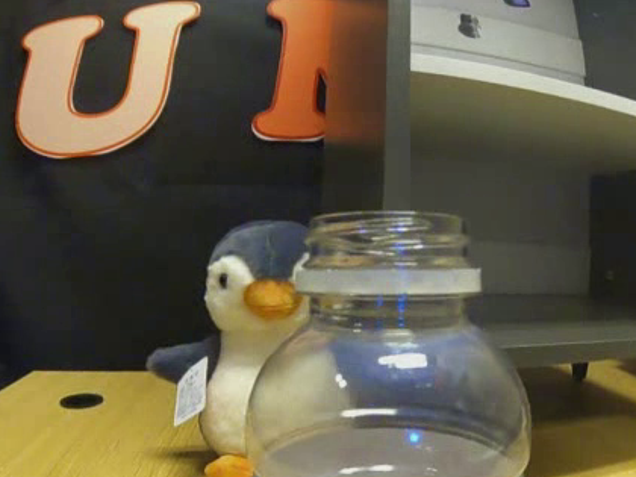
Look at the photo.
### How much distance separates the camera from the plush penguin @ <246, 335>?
roughly 34.7 centimetres

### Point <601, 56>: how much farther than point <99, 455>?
roughly 18.1 centimetres

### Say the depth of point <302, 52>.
roughly 71.4 centimetres

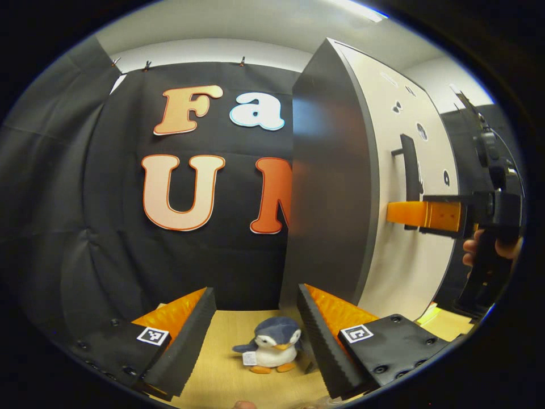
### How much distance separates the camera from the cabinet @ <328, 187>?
roughly 32.6 centimetres

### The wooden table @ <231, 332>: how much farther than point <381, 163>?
roughly 24.5 centimetres

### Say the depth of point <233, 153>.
roughly 62.6 centimetres

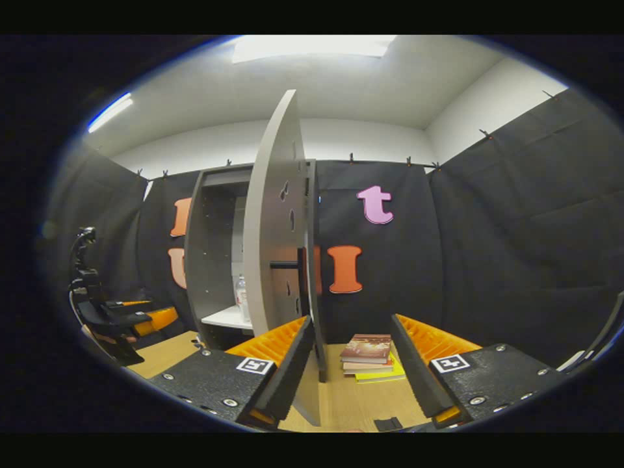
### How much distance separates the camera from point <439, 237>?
roughly 97.1 centimetres

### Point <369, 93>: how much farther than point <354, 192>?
roughly 48.0 centimetres

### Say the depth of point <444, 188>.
roughly 99.8 centimetres

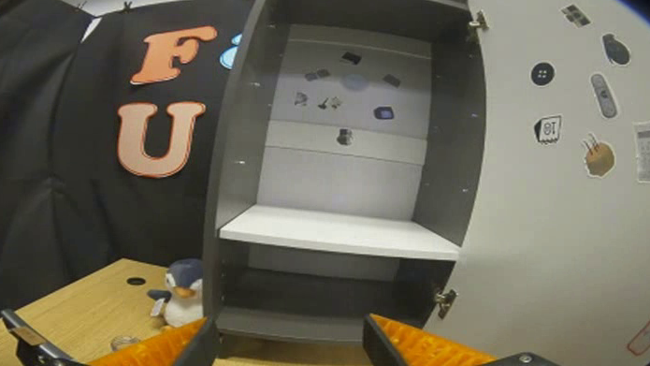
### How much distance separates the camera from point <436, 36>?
roughly 67.6 centimetres

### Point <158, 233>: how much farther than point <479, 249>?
roughly 48.1 centimetres

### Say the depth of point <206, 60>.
roughly 84.5 centimetres

